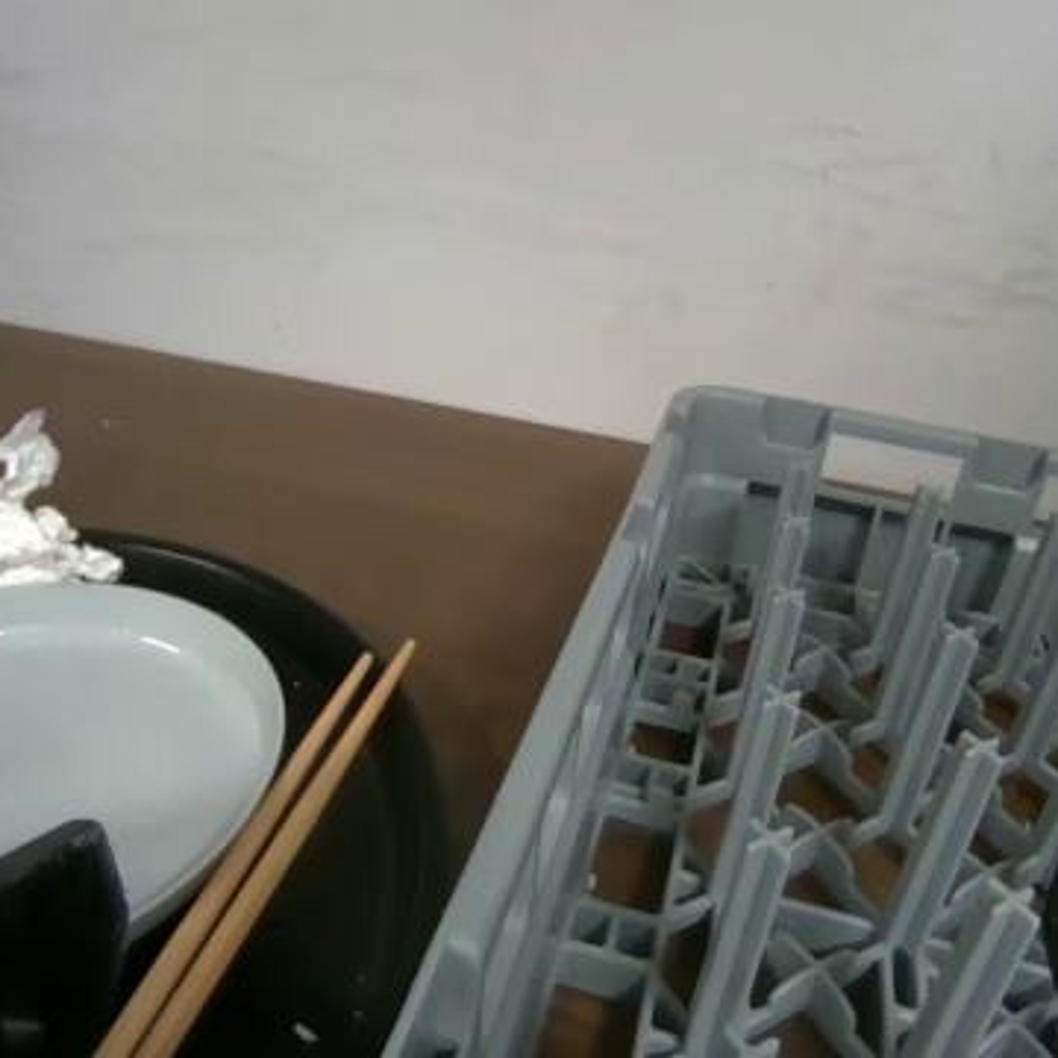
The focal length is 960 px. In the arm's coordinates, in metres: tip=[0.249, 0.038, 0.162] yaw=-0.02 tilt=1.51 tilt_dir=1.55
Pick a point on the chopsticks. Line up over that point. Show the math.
Chopsticks: pixel (274, 839)
Where the gripper would land: below the image
Offset right in the image ≈ -0.075 m
Offset up in the image ≈ 0.141 m
Image right, in the arm's axes = (cos(yaw), sin(yaw)) = (cos(-0.02), sin(-0.02)) = (1.000, -0.020)
Image up, in the arm's axes = (-sin(yaw), cos(yaw)) = (0.020, 1.000)
Move = offset right · image right + offset up · image up = -0.075 · (1.000, -0.020) + 0.141 · (0.020, 1.000) = (-0.072, 0.142) m
Goal = tip + move = (0.249, 0.038) + (-0.072, 0.142) = (0.177, 0.180) m
Distance to move = √((-0.072)² + 0.142²) = 0.159 m
Lined up before the move (within 0.02 m)? 0.159 ≥ 0.02, so no
